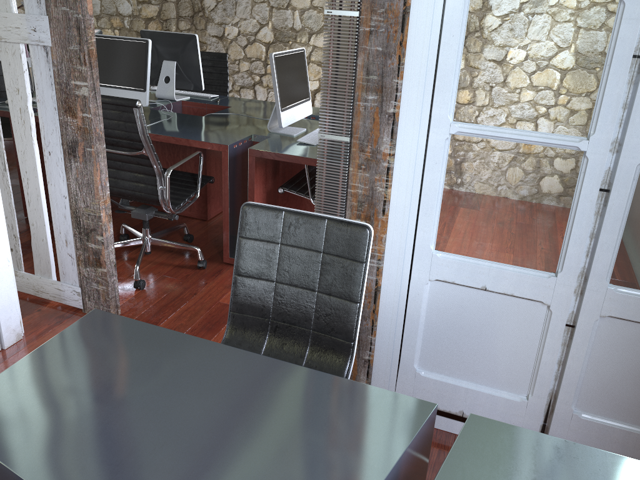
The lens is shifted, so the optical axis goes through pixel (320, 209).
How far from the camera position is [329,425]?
1.21m

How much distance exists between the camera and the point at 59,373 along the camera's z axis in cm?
133

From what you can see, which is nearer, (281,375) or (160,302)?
(281,375)

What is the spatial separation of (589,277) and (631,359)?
0.32 meters

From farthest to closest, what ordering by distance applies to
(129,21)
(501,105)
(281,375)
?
(129,21) > (501,105) > (281,375)

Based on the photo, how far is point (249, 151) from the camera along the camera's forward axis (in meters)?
3.01

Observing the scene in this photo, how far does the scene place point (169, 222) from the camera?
12.6ft

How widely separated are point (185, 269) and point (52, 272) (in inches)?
28.6

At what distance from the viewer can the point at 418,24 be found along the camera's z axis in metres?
1.67

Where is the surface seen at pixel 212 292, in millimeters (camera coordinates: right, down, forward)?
(-585, 451, 3001)

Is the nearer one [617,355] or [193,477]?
[193,477]

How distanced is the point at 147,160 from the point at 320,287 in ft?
5.03

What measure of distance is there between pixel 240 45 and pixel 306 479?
4.56 metres

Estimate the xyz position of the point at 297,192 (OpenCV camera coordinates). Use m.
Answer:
(-0.13, -0.09, 3.17)

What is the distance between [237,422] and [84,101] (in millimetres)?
1646

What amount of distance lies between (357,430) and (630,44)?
1236 mm

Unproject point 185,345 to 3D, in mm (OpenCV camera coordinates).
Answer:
(-353, 359, 1452)

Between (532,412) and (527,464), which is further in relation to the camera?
(532,412)

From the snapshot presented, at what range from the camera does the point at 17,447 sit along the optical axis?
1111mm

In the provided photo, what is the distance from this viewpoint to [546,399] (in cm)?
193

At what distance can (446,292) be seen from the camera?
195 centimetres

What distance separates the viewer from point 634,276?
1709 millimetres

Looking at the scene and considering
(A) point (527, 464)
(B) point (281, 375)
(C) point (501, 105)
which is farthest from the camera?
(C) point (501, 105)
